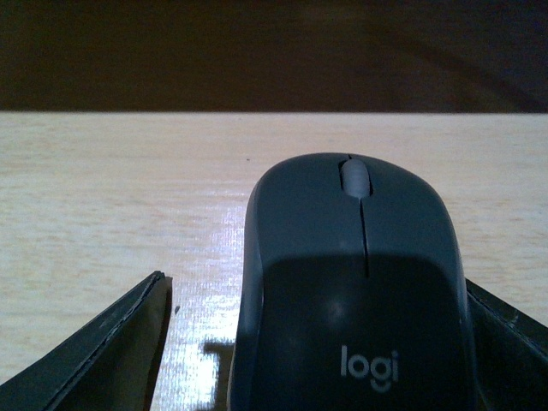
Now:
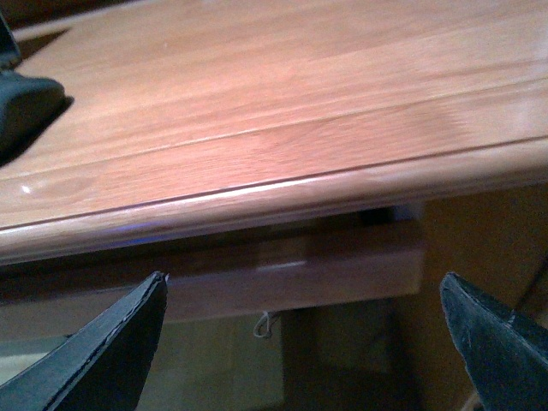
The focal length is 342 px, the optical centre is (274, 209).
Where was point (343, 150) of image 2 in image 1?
out of view
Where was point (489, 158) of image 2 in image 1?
out of view
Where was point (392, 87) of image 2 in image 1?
out of view
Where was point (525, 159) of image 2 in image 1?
out of view
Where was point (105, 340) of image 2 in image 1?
on the gripper
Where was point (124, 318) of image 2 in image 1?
on the gripper
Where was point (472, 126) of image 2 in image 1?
out of view
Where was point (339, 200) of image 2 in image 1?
out of view
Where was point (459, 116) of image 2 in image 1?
out of view
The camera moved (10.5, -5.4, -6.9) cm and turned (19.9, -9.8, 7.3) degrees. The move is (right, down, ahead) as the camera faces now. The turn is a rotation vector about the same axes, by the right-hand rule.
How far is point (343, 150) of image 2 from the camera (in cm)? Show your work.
In image 1: out of view, so can't triangulate
Depth ≈ 16.7 cm
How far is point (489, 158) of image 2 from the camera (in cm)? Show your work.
In image 1: out of view, so can't triangulate
Depth ≈ 14.1 cm
